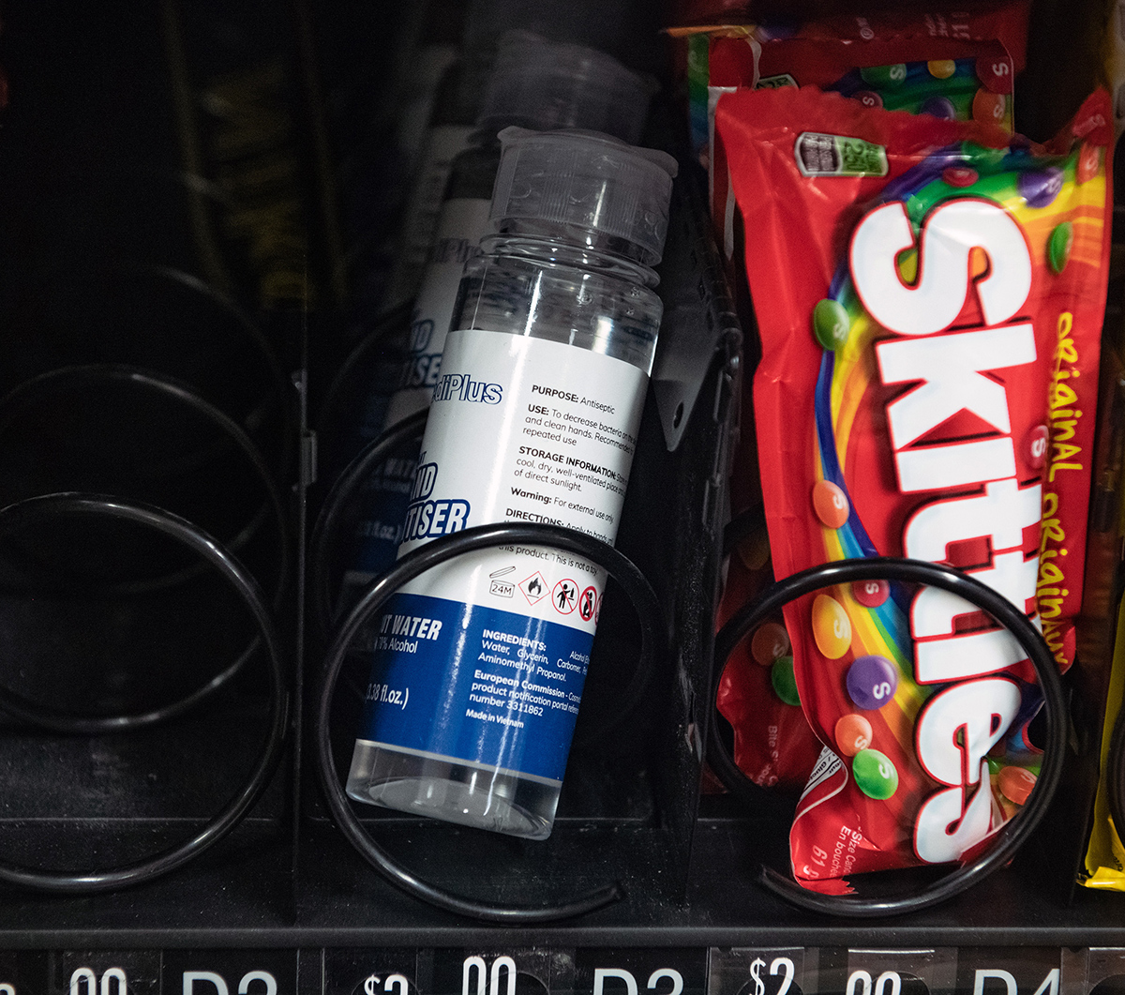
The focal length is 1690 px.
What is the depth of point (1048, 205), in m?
0.315
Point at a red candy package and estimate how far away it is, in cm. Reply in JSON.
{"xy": [918, 443], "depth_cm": 31.3}
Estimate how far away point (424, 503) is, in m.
0.320
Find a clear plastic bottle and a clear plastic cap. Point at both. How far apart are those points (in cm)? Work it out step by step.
Clear plastic bottle: at (522, 466), depth ≈ 31.2 cm
Clear plastic cap: at (584, 188), depth ≈ 32.8 cm
Difference across the image ≈ 5.5 cm
Depth difference = 32.8 − 31.2 = 1.6 cm
Straight-line distance = √(difference across the image² + depth difference²) = √(5.5² + 1.6²) = 5.7 cm
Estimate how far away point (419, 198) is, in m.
0.381
